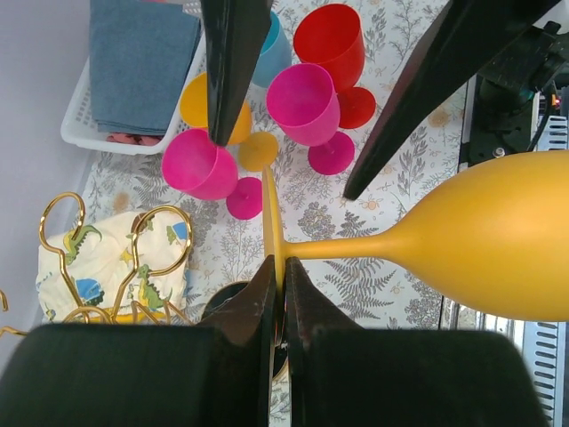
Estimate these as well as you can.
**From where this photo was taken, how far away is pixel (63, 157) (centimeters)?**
Roughly 70.9 cm from the viewpoint.

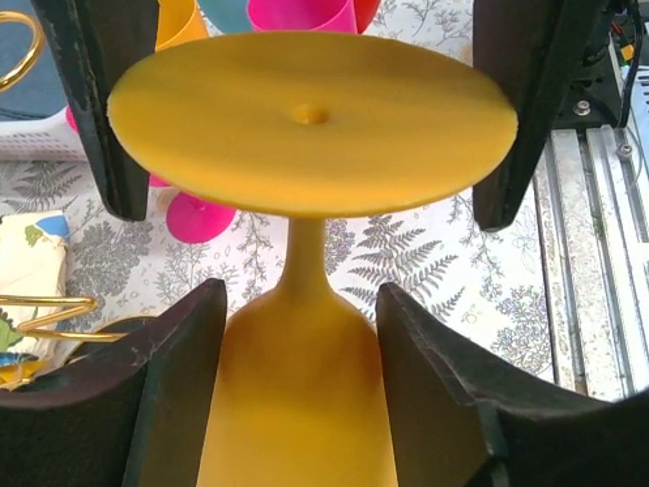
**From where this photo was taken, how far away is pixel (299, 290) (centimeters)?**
Roughly 12.2 cm from the viewpoint.

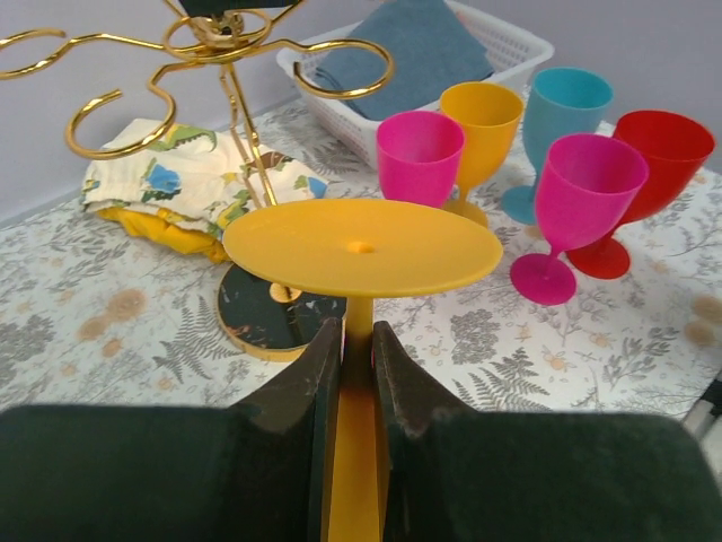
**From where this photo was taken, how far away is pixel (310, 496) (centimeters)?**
Roughly 6.6 cm from the viewpoint.

